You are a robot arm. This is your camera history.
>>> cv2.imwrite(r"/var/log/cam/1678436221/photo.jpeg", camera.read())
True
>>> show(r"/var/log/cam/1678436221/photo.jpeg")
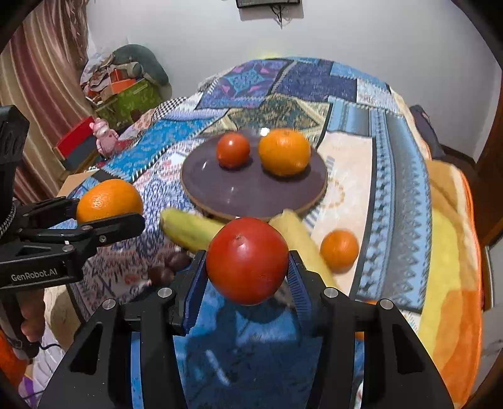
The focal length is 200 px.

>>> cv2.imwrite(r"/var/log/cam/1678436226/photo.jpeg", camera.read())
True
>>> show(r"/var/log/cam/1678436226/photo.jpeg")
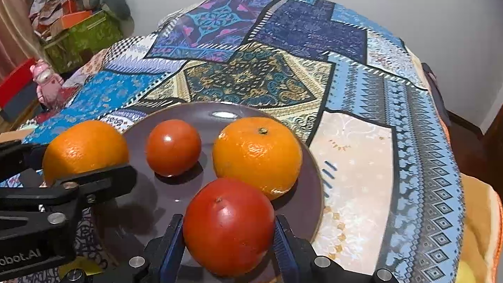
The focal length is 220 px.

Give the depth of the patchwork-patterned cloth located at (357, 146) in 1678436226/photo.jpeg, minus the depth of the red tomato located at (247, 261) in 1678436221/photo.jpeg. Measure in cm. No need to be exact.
10 cm

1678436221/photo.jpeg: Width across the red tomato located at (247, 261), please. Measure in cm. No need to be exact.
Approx. 5 cm

